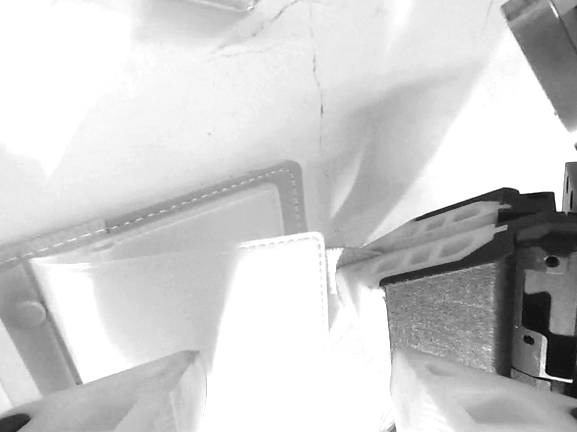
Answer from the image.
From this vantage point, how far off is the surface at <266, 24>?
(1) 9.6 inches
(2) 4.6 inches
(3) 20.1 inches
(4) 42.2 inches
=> (2) 4.6 inches
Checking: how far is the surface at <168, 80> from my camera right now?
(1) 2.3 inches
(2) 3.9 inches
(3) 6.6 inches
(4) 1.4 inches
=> (2) 3.9 inches
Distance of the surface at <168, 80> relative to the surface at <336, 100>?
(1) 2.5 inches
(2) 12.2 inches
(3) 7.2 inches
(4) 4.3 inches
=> (1) 2.5 inches
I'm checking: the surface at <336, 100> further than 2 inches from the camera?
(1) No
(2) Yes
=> (2) Yes
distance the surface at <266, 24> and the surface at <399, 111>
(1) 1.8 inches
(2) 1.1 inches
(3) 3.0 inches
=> (3) 3.0 inches
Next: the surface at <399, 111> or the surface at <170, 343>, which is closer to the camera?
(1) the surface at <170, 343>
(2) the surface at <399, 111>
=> (1) the surface at <170, 343>
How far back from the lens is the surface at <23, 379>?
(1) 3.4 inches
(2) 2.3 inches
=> (1) 3.4 inches
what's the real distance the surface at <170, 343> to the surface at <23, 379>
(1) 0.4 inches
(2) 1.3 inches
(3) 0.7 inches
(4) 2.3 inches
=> (2) 1.3 inches
